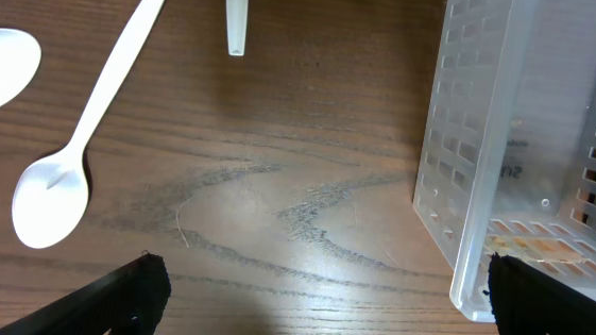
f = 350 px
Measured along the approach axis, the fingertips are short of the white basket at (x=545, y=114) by 13.1 centimeters.
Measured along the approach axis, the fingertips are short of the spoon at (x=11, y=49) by 11.0 centimeters.
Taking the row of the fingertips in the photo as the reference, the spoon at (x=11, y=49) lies above it.
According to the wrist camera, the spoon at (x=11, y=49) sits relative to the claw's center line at 4.2 centimeters up.
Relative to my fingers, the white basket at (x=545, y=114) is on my right.
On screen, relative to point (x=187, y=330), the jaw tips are higher.
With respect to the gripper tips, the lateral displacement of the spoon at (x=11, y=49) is 16.1 centimeters to the left.
